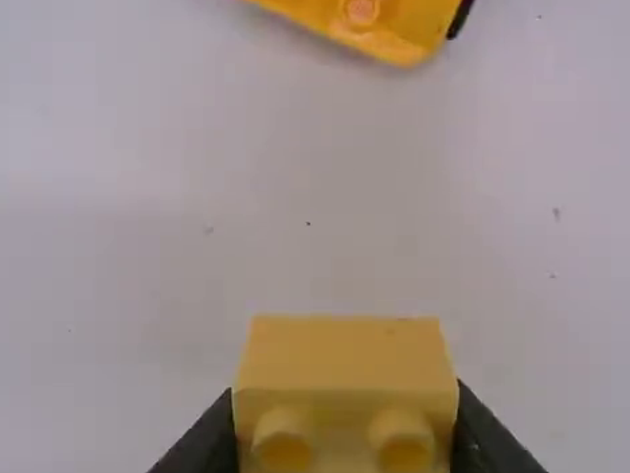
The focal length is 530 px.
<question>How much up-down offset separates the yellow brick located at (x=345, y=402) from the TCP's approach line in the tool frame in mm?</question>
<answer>Just 14 millimeters up.</answer>
